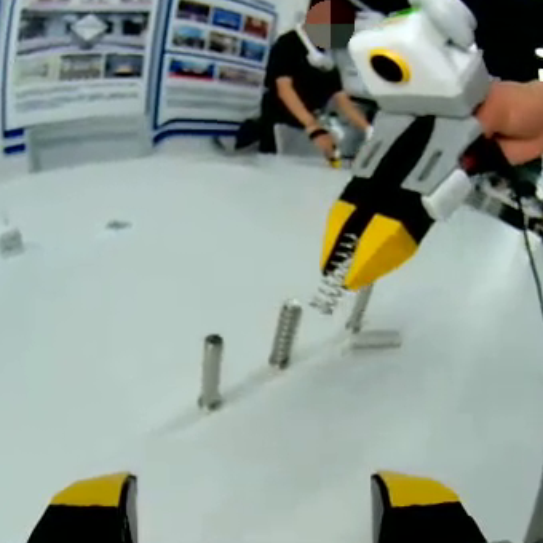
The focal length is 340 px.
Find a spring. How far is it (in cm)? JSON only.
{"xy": [332, 286], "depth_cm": 19.5}
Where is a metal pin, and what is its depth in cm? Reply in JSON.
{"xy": [208, 400], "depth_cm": 22.1}
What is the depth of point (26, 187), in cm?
65.0
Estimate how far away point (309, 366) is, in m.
0.275
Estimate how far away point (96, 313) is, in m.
0.294
